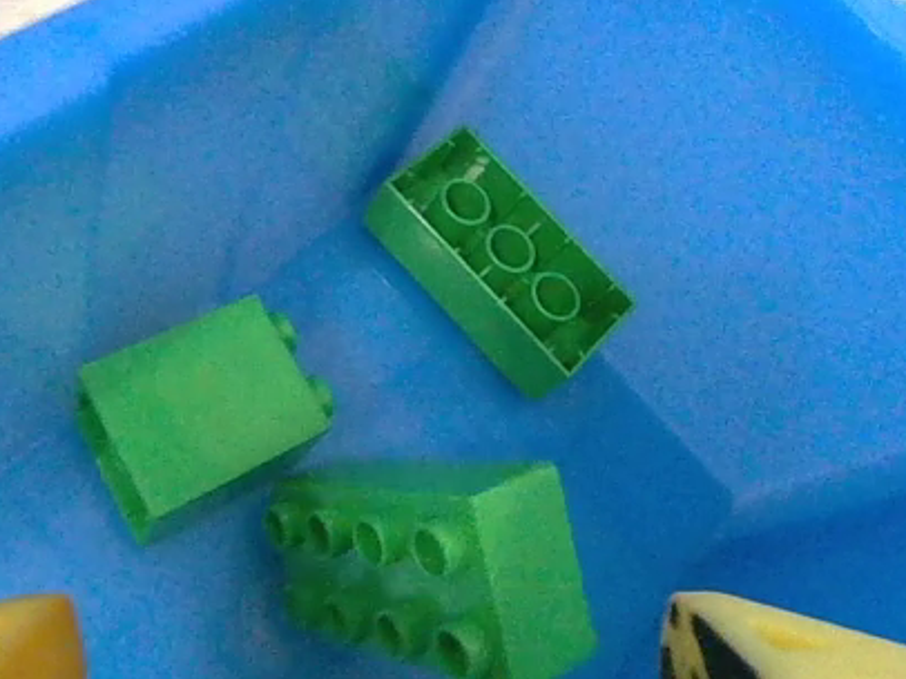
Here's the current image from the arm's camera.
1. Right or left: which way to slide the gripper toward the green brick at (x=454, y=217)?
right
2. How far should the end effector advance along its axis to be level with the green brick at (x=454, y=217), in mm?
134
